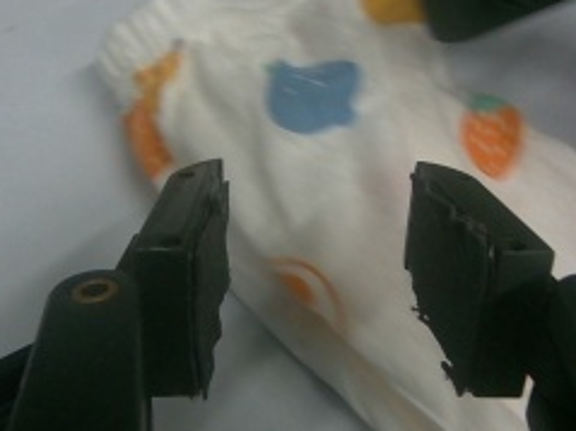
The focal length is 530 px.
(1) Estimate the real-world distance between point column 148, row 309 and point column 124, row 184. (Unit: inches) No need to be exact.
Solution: 3
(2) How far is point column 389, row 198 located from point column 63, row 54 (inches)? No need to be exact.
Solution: 4
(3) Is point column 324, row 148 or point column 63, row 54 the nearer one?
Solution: point column 324, row 148
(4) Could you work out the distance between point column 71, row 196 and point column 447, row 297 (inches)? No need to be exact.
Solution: 4
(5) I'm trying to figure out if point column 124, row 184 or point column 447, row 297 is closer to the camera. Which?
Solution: point column 447, row 297
